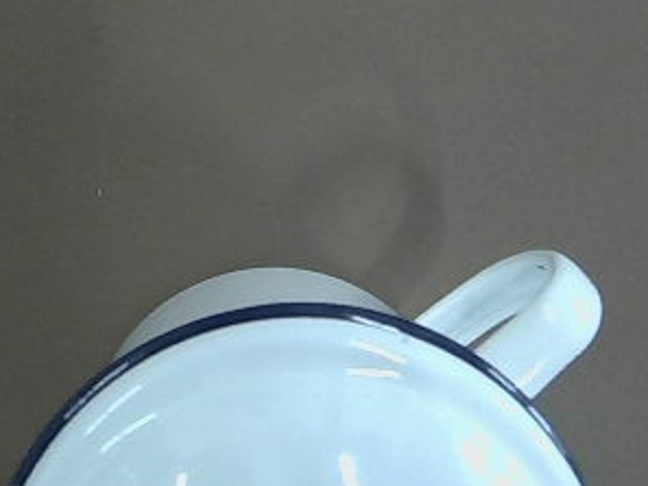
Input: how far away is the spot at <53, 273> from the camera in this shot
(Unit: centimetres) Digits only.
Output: 26.8
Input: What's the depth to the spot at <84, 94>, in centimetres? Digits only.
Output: 26.3
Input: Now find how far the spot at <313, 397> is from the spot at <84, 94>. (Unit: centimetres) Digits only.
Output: 12.8
